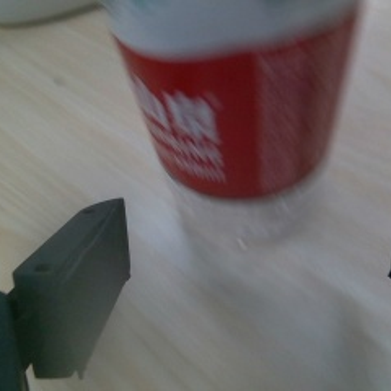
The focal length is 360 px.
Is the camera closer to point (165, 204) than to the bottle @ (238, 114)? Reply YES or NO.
NO.
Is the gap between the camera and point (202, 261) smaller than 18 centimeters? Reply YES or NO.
YES.
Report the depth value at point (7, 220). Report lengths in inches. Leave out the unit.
6.6
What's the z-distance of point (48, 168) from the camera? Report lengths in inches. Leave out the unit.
7.1
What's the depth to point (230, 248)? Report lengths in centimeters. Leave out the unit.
14.4
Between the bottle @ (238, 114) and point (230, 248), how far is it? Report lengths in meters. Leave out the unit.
0.070
